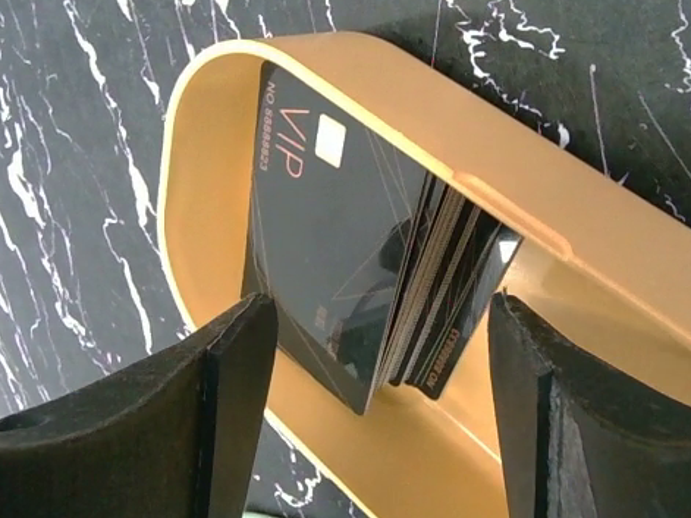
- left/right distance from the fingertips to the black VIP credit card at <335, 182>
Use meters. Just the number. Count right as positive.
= -0.010
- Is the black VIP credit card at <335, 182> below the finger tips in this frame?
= no
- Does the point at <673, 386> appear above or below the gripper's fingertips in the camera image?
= below
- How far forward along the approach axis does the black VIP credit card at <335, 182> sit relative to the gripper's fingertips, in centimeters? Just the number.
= 2.7
